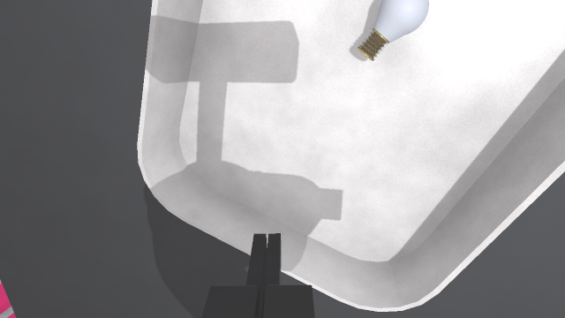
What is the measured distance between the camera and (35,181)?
1.000ft

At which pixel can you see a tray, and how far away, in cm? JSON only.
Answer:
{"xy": [354, 133], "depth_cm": 18.2}

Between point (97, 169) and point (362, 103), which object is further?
point (97, 169)

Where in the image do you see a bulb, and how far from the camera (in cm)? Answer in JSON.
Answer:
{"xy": [394, 23], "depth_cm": 13.4}

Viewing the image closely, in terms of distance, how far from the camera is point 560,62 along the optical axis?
0.456 feet

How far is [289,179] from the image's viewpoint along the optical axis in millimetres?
210

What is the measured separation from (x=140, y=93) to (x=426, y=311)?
28.9 cm

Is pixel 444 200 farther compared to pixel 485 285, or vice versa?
pixel 485 285

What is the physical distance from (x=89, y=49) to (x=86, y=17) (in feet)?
0.074

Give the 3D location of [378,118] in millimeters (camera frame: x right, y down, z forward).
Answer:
(60, -25, 174)

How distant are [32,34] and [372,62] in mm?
267

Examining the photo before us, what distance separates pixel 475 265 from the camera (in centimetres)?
19.9

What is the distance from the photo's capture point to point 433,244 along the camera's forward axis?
18.7 cm

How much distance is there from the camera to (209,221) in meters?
0.204

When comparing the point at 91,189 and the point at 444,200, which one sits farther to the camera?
the point at 91,189

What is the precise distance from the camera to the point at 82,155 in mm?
267

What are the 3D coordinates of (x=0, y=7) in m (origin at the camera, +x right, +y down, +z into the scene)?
(-0.227, -0.122, 0.225)

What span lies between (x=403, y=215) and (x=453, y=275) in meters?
0.048

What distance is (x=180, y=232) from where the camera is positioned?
0.894ft
